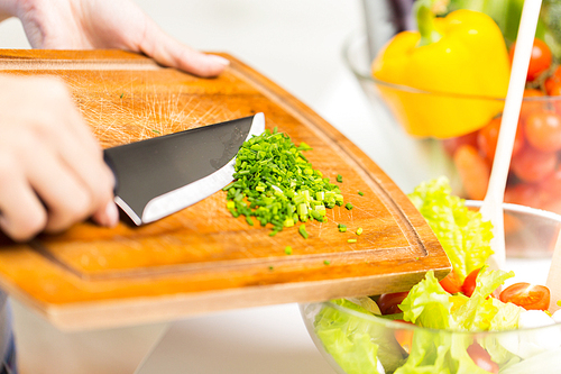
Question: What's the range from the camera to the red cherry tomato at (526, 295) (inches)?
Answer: 19.3 inches

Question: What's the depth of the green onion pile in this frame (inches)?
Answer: 19.9 inches

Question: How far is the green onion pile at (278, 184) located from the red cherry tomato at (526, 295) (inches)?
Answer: 7.1 inches

